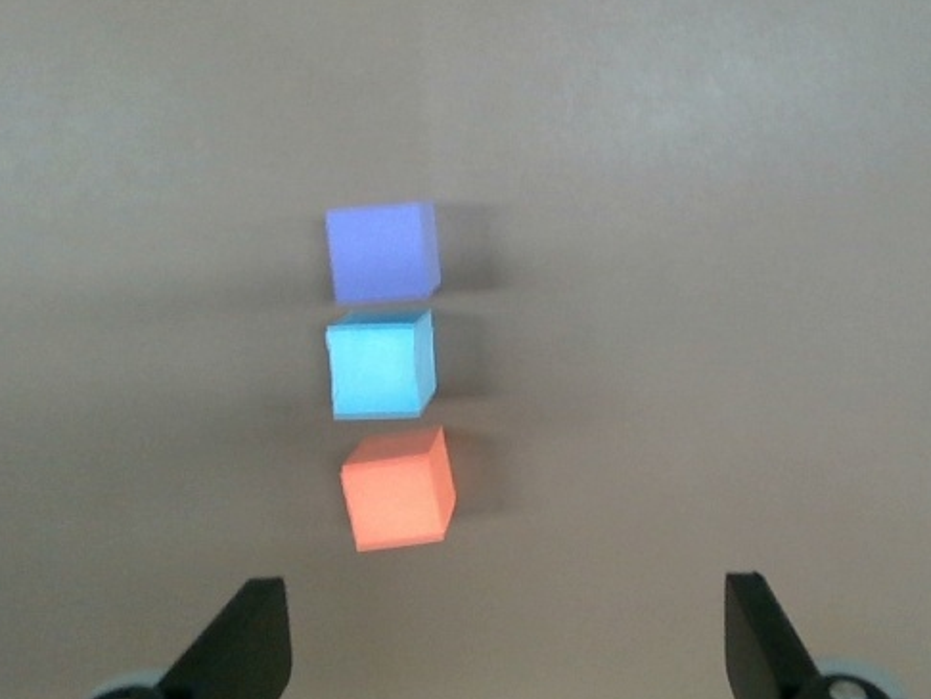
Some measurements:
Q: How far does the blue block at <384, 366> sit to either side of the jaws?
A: left: 10.1 centimetres
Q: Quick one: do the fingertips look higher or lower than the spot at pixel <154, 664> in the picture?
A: higher
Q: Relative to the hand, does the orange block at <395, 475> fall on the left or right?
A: left
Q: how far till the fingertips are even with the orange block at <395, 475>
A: 34.1 centimetres
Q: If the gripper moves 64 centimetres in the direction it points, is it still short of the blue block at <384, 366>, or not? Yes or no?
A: no
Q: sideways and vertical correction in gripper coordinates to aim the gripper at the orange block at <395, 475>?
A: left: 9.7 centimetres, then down: 9.0 centimetres
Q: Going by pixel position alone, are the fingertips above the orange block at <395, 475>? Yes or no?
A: no
